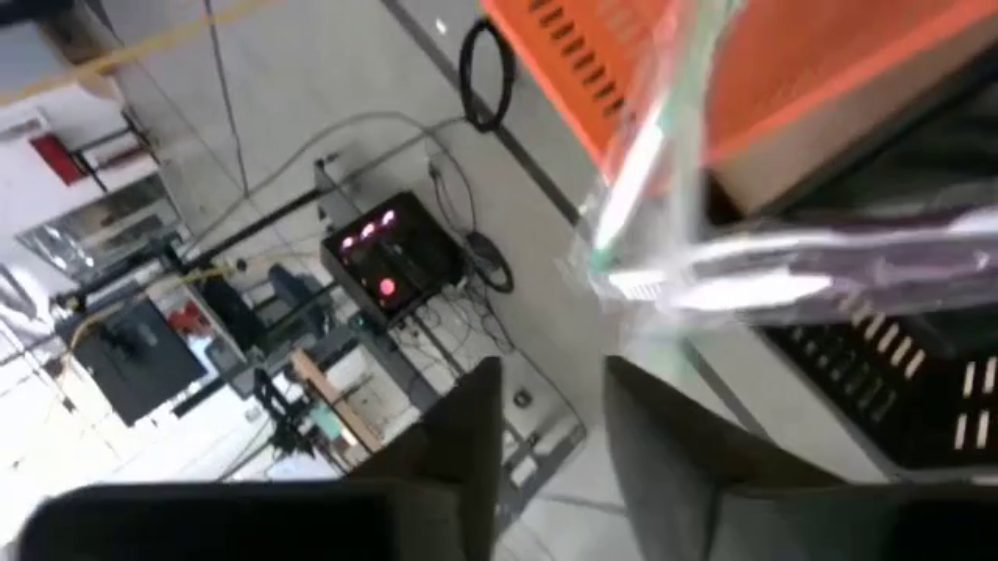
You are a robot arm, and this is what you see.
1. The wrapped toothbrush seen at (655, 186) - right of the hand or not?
Yep
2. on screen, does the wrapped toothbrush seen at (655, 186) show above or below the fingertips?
Above
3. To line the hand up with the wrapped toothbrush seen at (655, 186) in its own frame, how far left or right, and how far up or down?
3.8 centimetres right; 3.0 centimetres up
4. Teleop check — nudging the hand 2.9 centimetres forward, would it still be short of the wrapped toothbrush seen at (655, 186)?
Yep
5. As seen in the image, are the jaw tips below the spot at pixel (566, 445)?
Nope
